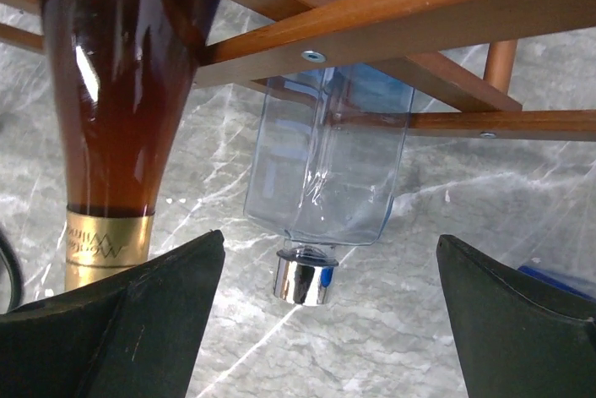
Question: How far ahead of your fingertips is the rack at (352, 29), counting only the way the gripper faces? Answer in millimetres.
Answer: Moving straight along its axis, the tool tip reaches the level of the rack at (352, 29) after 8 mm.

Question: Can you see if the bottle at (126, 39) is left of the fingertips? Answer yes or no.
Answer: Yes

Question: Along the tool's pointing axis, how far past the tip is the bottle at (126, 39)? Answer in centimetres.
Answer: In the gripper's forward direction, the gap from the tips to the bottle at (126, 39) measures 3.8 cm.

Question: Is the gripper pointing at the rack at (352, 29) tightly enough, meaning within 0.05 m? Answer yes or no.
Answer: No

